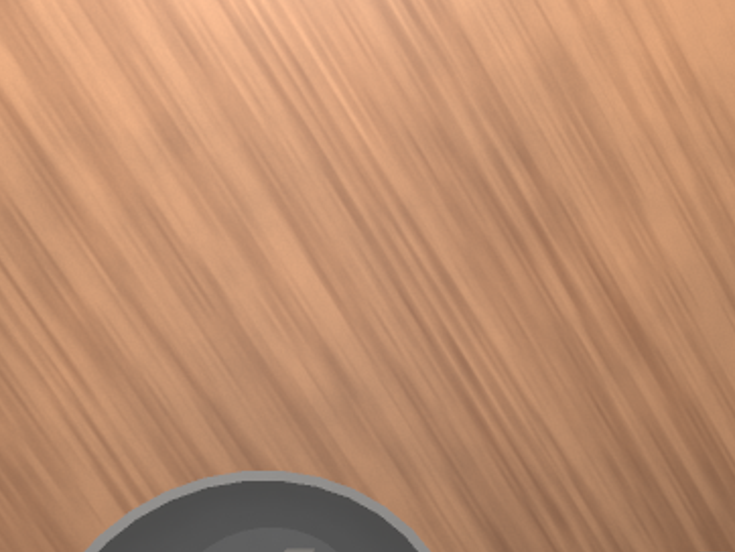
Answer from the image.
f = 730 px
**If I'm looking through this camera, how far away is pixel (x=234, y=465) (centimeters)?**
25.6

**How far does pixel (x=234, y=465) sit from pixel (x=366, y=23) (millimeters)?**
158

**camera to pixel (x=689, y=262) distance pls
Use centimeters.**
26.0

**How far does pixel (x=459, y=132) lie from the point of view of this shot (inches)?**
10.0

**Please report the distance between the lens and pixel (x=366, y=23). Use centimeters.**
25.2

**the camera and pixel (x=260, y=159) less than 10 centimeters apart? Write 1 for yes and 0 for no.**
0

